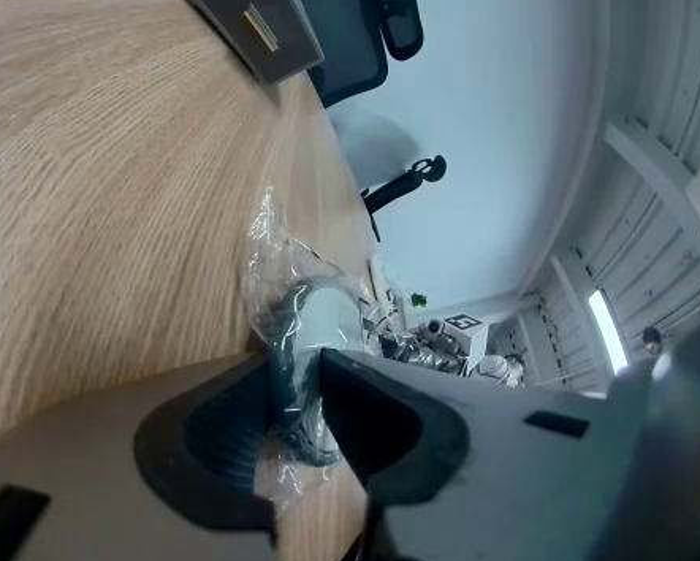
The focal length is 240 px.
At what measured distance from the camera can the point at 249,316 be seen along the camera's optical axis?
12.3 centimetres

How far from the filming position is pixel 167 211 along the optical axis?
0.235ft

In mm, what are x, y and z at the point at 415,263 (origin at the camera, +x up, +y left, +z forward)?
(174, -733, 2721)

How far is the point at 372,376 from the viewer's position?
0.277 feet

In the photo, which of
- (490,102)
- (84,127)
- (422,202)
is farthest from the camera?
(422,202)

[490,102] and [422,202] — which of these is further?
[422,202]

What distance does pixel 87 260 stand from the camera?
0.137ft

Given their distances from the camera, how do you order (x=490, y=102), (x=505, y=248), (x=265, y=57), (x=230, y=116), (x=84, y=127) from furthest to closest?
1. (x=505, y=248)
2. (x=490, y=102)
3. (x=265, y=57)
4. (x=230, y=116)
5. (x=84, y=127)

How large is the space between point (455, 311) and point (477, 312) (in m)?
0.33

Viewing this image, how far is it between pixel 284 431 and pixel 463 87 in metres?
1.72

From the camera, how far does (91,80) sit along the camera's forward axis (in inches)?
1.29

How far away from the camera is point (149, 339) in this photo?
6.0 centimetres

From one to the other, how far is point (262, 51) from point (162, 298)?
0.678 feet

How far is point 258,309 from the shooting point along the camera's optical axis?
12.2 cm

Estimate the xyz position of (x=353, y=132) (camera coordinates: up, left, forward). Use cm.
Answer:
(90.8, -5.9, 132.8)

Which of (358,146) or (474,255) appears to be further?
(474,255)

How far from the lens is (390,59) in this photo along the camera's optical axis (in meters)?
0.96

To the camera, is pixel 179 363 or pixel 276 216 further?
pixel 276 216

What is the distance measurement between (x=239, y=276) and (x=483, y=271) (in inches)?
135.92

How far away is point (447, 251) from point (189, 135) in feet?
9.01

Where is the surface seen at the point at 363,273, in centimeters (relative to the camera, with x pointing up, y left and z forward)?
(1.4, -2.7, 48.4)

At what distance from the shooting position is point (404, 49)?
2.216 ft
